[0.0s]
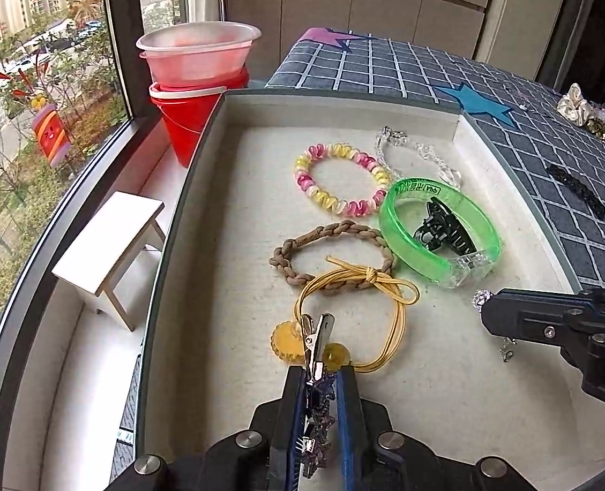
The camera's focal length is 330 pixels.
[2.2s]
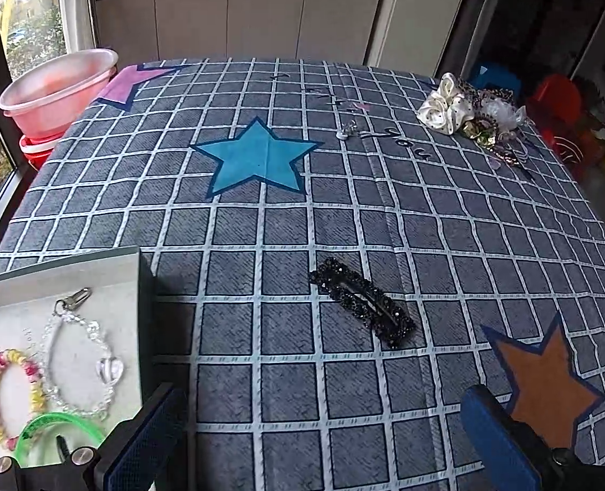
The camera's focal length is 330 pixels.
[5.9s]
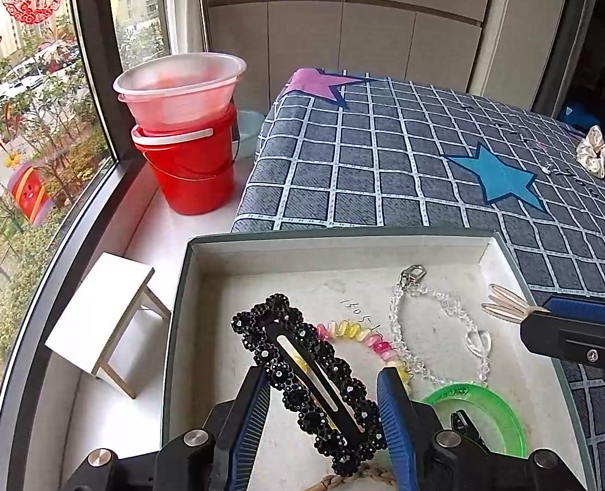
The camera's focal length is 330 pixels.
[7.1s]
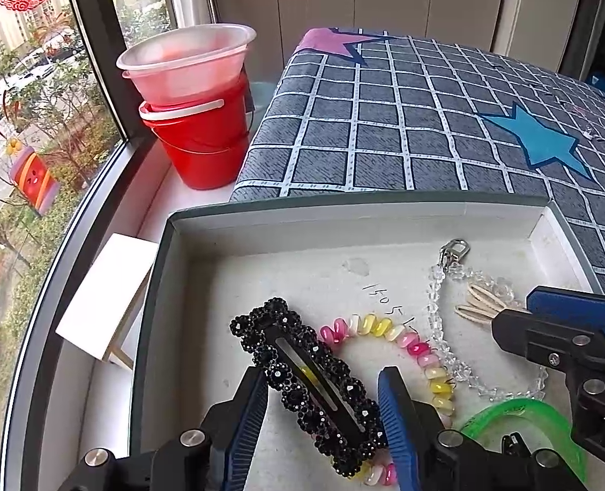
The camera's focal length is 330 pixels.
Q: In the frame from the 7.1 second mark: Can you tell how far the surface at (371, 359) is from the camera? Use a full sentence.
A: The estimated depth of the surface at (371, 359) from the camera is 0.131 m.
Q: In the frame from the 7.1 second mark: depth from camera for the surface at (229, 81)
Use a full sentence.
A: Relative to the camera, the surface at (229, 81) sits at a depth of 0.817 m.
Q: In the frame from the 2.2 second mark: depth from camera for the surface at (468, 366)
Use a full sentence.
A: The distance between the lens and the surface at (468, 366) is 0.200 m.
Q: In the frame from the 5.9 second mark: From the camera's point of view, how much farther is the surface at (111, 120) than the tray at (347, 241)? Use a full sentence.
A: Compared with the tray at (347, 241), the surface at (111, 120) is farther from the lens by 0.708 m.
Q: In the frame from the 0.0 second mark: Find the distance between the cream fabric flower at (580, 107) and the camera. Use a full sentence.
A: The cream fabric flower at (580, 107) has a depth from the camera of 0.392 m.
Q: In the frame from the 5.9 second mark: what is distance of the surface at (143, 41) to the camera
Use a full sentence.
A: Measured from the camera, the surface at (143, 41) is 1.001 m away.
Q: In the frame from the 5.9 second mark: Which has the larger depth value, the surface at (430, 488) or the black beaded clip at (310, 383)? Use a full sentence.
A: Of the surface at (430, 488) and the black beaded clip at (310, 383), the one sitting further away is the black beaded clip at (310, 383).
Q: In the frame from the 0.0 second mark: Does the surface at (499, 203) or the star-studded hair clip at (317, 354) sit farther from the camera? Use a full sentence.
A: Comparing the surface at (499, 203) with the star-studded hair clip at (317, 354), the object at greater depth is the surface at (499, 203).
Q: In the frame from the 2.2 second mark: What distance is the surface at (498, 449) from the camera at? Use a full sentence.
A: The camera sees the surface at (498, 449) at a depth of 0.067 m.
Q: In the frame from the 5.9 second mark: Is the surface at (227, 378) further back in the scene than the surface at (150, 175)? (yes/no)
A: No.
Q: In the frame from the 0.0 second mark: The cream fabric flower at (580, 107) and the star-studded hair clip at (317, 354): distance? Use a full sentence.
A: The real-world distance between the cream fabric flower at (580, 107) and the star-studded hair clip at (317, 354) is approximately 0.624 m.
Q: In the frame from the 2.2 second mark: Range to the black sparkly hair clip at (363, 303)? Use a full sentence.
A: The camera is separated from the black sparkly hair clip at (363, 303) by 0.217 m.
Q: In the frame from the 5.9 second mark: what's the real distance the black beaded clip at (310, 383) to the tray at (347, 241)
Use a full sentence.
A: As the crow flies, the black beaded clip at (310, 383) to the tray at (347, 241) is 0.110 m.
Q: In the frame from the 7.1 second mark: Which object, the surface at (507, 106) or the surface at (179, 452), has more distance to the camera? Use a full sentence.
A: Depth comparison of the surface at (507, 106) and the surface at (179, 452): the farther is the surface at (507, 106).
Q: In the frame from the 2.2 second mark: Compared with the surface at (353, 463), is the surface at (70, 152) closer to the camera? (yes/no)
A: No.
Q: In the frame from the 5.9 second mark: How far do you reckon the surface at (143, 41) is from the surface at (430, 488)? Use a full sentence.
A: The distance of the surface at (143, 41) from the surface at (430, 488) is about 1.435 m.
